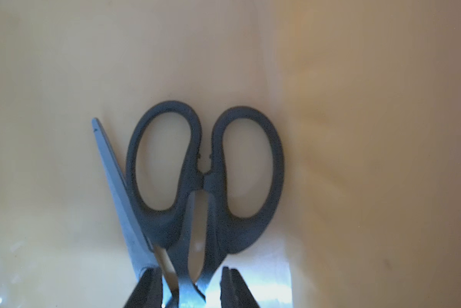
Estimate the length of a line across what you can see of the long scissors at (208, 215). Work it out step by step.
True size ≈ 6.6 cm
Opposite edges: (125, 240), (280, 195)
Size in the image = √((280 - 125)² + (240 - 195)²) = 161 px
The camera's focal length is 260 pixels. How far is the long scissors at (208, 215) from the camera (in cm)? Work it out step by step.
Depth = focal length × true size / size in the image = 260 × 6.6 / 161 = 10.7 cm
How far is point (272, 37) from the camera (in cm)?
9.1
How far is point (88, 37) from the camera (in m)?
0.099
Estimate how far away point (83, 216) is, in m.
0.111
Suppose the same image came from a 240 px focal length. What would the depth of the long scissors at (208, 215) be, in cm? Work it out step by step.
Depth = focal length × true size / size in the image = 240 × 6.6 / 161 = 9.8 cm
